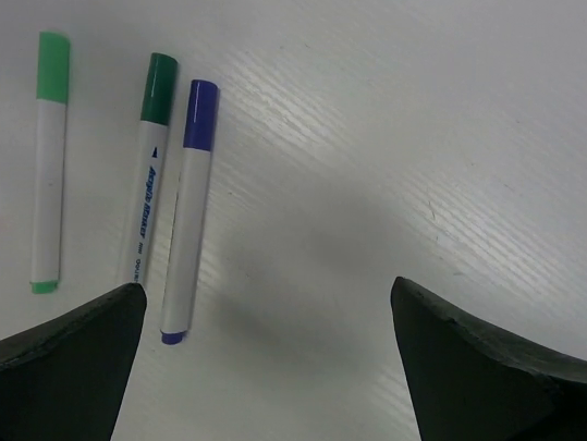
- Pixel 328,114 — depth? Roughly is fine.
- approximately 20 cm
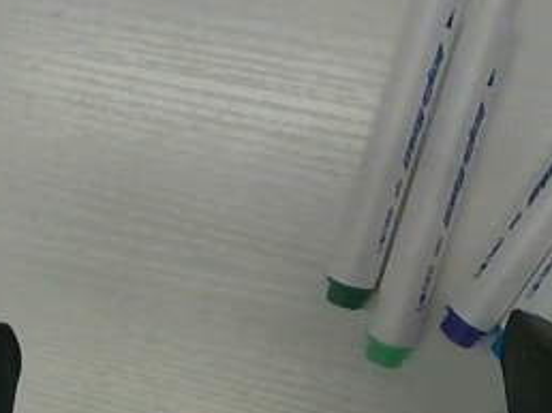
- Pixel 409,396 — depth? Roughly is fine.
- approximately 23 cm
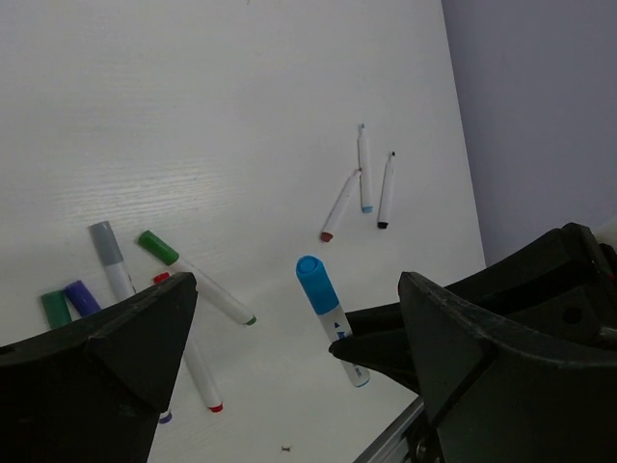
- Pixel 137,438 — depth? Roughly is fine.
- approximately 10 cm
